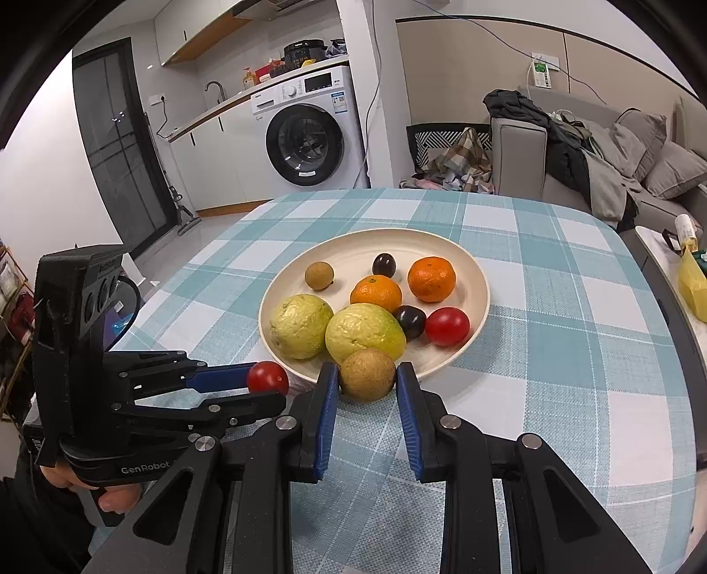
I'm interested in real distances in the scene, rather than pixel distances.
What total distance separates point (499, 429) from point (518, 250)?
224 millimetres

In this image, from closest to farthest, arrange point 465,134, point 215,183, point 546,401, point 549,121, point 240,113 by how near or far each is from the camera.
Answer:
point 546,401, point 549,121, point 240,113, point 465,134, point 215,183

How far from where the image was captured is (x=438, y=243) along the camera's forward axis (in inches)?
10.84

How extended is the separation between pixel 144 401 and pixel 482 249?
16.44 inches

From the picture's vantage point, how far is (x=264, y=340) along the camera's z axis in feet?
0.657

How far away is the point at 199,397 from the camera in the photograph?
20.0 cm

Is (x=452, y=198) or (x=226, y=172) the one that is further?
(x=226, y=172)

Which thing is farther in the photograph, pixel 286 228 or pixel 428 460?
pixel 286 228

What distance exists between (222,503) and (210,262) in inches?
16.66

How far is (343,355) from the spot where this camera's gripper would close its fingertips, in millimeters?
45

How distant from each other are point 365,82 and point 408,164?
3.001 ft

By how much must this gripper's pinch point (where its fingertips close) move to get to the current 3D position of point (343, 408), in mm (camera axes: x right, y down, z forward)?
(-17, 36, 52)

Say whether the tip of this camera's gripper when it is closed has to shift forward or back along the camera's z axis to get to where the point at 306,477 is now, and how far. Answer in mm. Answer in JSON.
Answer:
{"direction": "back", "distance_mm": 65}

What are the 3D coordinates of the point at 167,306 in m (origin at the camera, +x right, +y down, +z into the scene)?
(-0.295, 0.001, 0.324)

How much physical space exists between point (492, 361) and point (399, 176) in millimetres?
1854

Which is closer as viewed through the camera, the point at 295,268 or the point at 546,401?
the point at 546,401

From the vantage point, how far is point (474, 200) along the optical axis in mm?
404

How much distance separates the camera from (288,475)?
0.204 ft

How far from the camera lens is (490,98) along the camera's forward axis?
1047 millimetres

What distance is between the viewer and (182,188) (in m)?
2.247

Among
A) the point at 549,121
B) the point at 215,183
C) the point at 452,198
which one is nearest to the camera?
the point at 452,198

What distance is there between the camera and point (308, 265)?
292mm

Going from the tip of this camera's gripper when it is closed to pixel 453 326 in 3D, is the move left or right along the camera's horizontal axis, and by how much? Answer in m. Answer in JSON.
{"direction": "right", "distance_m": 0.060}

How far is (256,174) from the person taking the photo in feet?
6.128

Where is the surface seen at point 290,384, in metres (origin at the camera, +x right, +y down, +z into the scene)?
(-0.059, 0.062, 0.200)

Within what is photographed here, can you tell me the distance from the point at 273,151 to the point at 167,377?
176.8 cm

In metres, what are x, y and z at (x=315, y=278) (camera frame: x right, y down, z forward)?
(-0.050, -0.027, 0.264)
